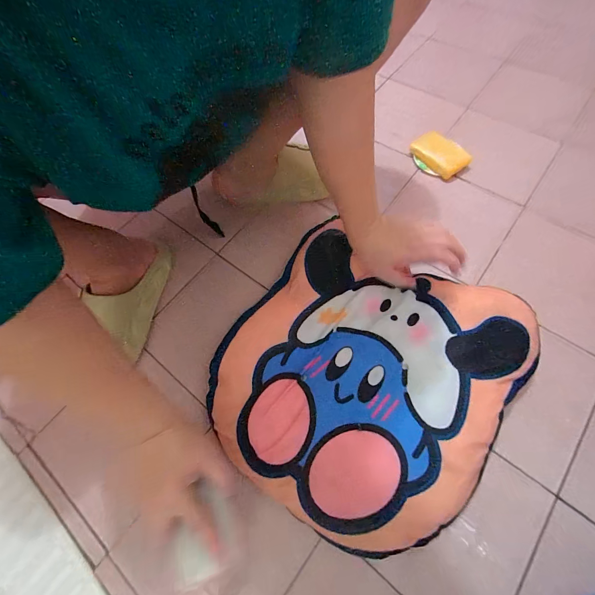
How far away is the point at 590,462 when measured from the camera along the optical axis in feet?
1.390

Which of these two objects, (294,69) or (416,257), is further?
(416,257)

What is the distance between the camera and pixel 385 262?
425 mm

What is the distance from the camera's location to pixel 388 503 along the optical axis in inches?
14.26

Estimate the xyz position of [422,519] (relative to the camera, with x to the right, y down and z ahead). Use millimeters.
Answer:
(148, 262, 356)

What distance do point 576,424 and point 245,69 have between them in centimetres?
59.6

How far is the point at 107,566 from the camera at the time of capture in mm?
389

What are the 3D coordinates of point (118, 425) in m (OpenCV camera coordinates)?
(-0.266, 0.189, 0.452)

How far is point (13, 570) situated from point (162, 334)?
1.102ft

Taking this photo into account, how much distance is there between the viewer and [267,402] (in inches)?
17.17

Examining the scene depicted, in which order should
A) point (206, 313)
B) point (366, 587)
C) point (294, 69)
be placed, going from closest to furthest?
point (294, 69) → point (366, 587) → point (206, 313)

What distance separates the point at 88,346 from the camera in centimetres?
49.2

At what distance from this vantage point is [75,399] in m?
0.475

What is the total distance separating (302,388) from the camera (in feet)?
1.440

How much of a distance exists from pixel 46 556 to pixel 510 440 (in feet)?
2.052

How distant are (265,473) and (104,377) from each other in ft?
0.969

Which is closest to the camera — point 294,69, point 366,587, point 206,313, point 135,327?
point 294,69

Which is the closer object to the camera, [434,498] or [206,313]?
[434,498]

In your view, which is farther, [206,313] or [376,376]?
[206,313]

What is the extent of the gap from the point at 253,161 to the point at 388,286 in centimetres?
31.4

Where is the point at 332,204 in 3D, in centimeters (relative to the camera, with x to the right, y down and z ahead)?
(6.7, -17.7, 56.8)

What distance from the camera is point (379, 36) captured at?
27.4 centimetres

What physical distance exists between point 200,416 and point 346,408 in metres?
0.219
